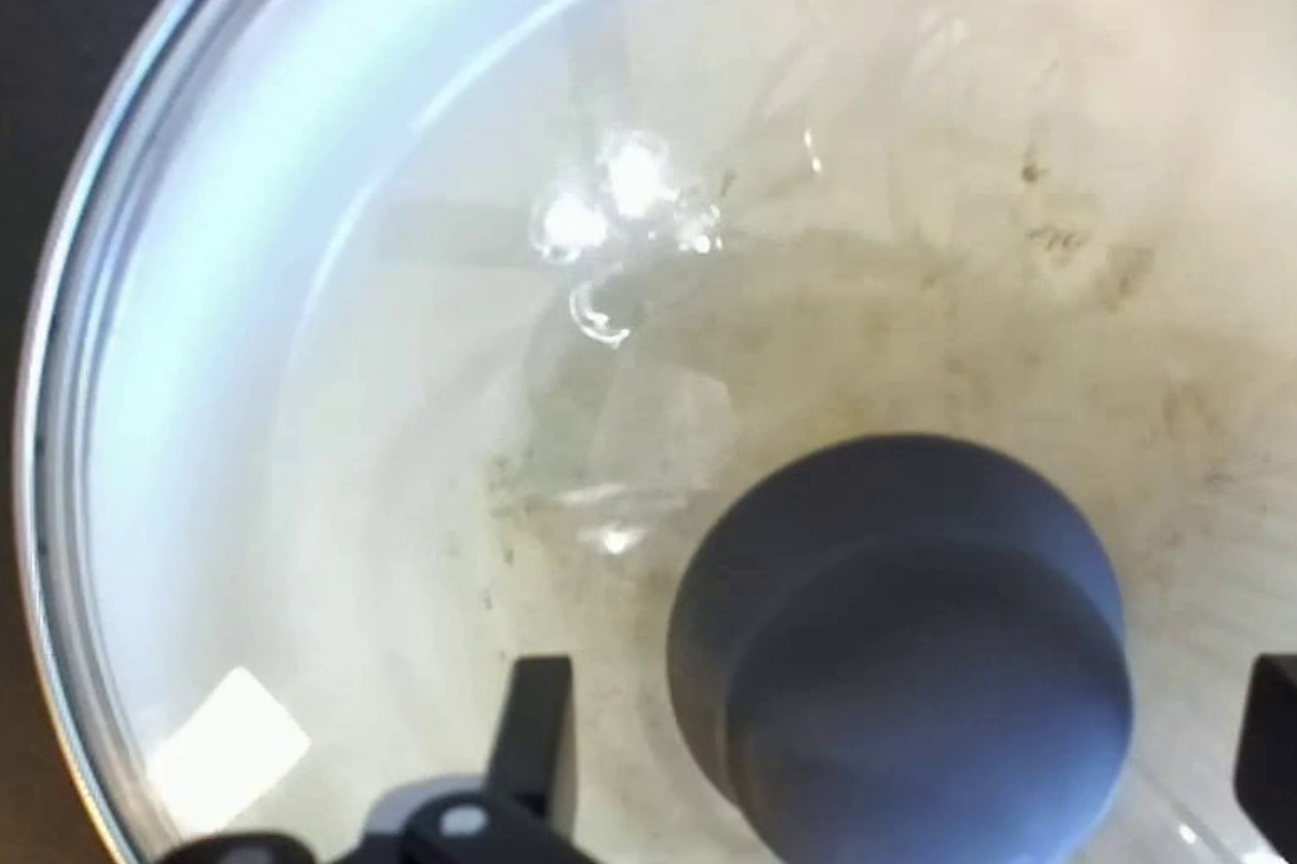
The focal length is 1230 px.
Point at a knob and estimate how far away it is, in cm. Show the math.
Pixel: (921, 683)
Opposite edges: (754, 486), (1072, 849)
Span in the image = sqrt((1072 - 754)^2 + (849 - 486)^2) = 483 px
True span: about 6.3 cm
Depth = focal length * true span / span in the image = 1230 * 6.3 / 483 = 16.0 cm
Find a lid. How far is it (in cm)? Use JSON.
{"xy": [877, 315], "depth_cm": 25.8}
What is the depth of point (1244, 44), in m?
0.23
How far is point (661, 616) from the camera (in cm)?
27.8
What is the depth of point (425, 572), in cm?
27.4
